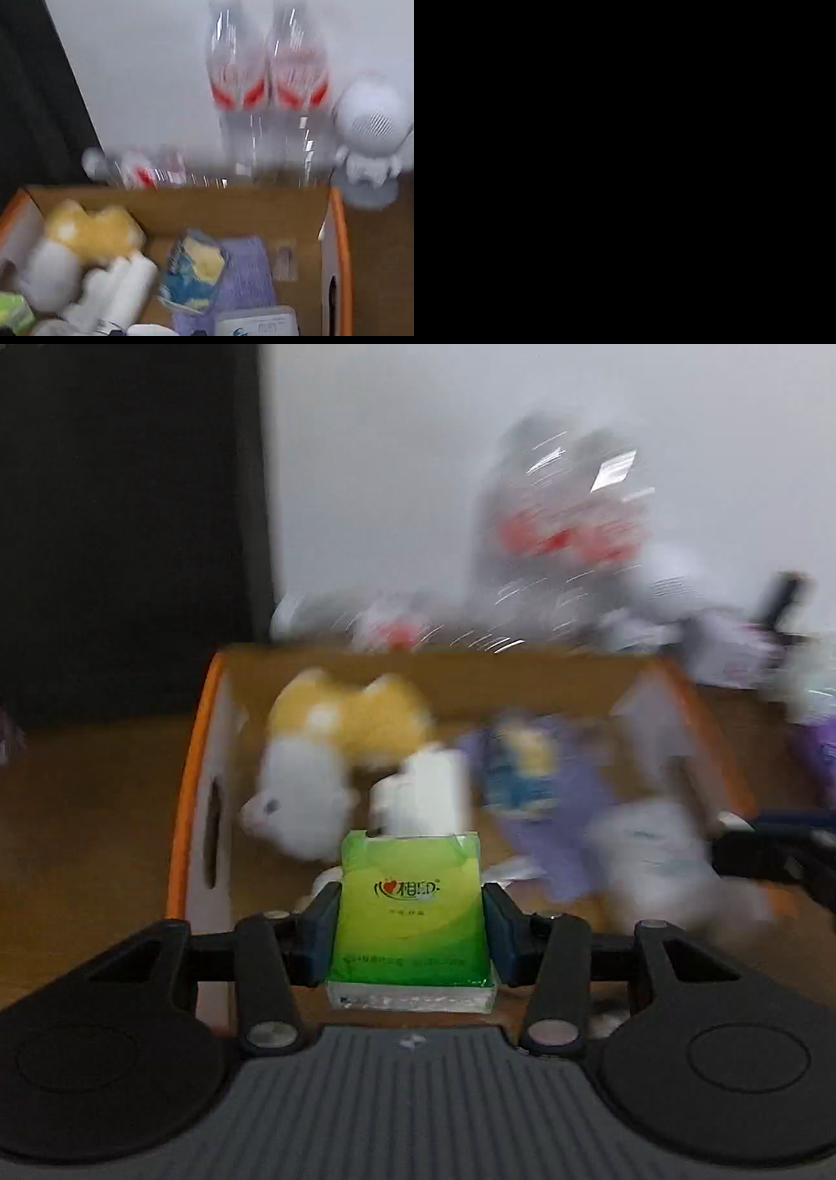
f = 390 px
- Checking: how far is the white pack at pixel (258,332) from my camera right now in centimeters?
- ~26.3 centimeters
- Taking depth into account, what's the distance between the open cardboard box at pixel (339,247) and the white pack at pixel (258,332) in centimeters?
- ~9.3 centimeters
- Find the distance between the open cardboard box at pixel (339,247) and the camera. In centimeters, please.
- ~29.6 centimeters
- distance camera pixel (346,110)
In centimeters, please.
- ~38.4 centimeters
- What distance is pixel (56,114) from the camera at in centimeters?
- ~43.7 centimeters
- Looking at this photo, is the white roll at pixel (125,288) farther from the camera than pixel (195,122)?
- no
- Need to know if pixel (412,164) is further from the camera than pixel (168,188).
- yes
